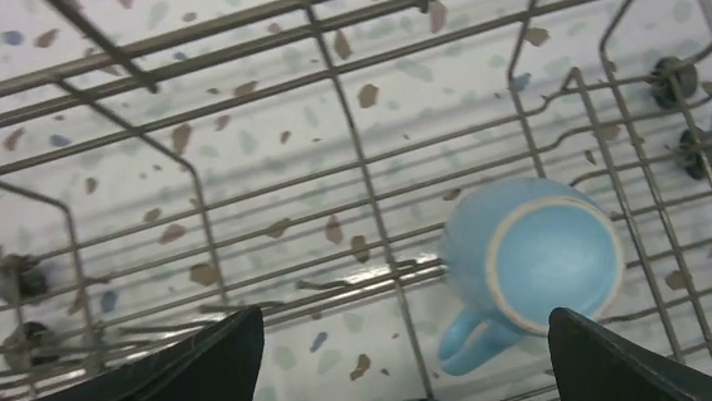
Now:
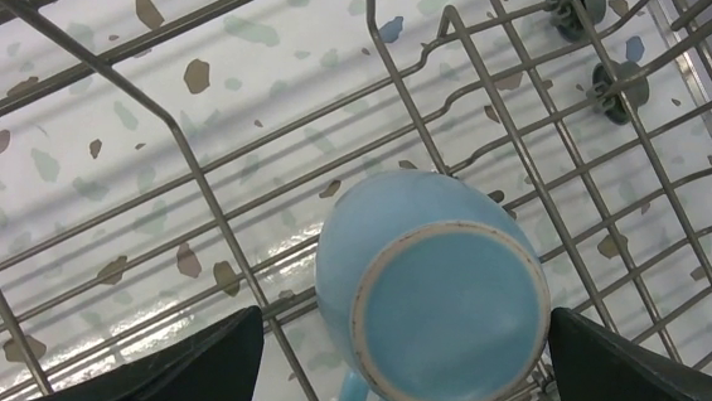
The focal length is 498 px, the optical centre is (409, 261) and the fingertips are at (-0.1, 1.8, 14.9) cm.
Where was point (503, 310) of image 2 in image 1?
[592, 262]
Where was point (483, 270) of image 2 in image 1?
[581, 233]
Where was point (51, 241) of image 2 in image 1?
[239, 197]
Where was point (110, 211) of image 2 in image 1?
[285, 182]
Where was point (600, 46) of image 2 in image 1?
[689, 114]
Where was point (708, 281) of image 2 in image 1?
out of view
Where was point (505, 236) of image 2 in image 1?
[600, 214]
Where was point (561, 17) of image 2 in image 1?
[659, 88]
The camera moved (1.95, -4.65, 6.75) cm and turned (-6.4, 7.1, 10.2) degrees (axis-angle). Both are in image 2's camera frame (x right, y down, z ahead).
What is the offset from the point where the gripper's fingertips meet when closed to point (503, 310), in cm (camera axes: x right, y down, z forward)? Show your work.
Match in image 1: (592, 262)
Lens distortion: small
Without the rotation = (592, 262) rotated by (6.4, -7.1, -10.2) degrees = (519, 181)
Shift in y = 181 - 310 = -129 px
Pixels from centre = 181 - 261 = -80 px
Depth = (focal length · move down - pixels from centre · move ahead) / shift = (498 · (-4.65) - (-80) · 6.75) / (-129) = (-2315.7 - (-540)) / (-129) = -1775.7 / (-129) = 13.8 cm
Right of the camera = (x - centre x) · depth / focal length = (503 - 409) · 13.8 / 498 = 2.6 cm
Down from the camera = (y - centre y) · depth / focal length = (310 - 261) · 13.8 / 498 = 1.4 cm
Offset = (right, down, depth) - fingertips = (2.6, 1.4, 13.8) - (-0.1, 1.8, 14.9) = (2.7, -0.4, -1.1) cm
If I closed now, would that point be between the fingertips? maybe
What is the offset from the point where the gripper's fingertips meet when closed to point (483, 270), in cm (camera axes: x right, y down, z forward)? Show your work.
Match in image 1: (581, 233)
Lens distortion: small
Without the rotation = (581, 233) rotated by (6.4, -7.1, -10.2) degrees = (504, 154)
Shift in y = 154 - 270 = -116 px
Pixels from centre = 154 - 261 = -107 px
Depth = (focal length · move down - pixels from centre · move ahead) / shift = (498 · (-4.65) - (-107) · 6.75) / (-116) = (-2315.7 - (-722.25)) / (-116) = -1593.45 / (-116) = 13.7 cm
Right of the camera = (x - centre x) · depth / focal length = (483 - 409) · 13.7 / 498 = 2.0 cm
Down from the camera = (y - centre y) · depth / focal length = (270 - 261) · 13.7 / 498 = 0.2 cm
Offset = (right, down, depth) - fingertips = (2.0, 0.2, 13.7) - (-0.1, 1.8, 14.9) = (2.1, -1.6, -1.2) cm
If I closed now, would that point be between the fingertips? no
